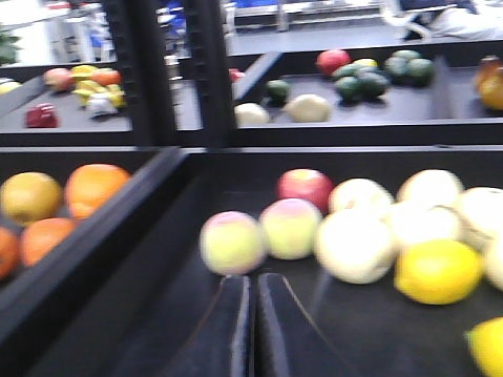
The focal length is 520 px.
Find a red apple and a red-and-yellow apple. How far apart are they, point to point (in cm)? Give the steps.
Red apple: pixel (311, 185), depth ≈ 70.3 cm
Red-and-yellow apple: pixel (290, 221), depth ≈ 62.8 cm
Difference in the image plane ≈ 5.5 cm
Depth difference = 70.3 - 62.8 = 7.5 cm
Total distance = √(difference in the image plane² + depth difference²) = √(5.5² + 7.5²) = 9.3 cm
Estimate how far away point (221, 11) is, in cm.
83.5
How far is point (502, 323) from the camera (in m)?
0.43
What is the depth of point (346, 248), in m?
0.56
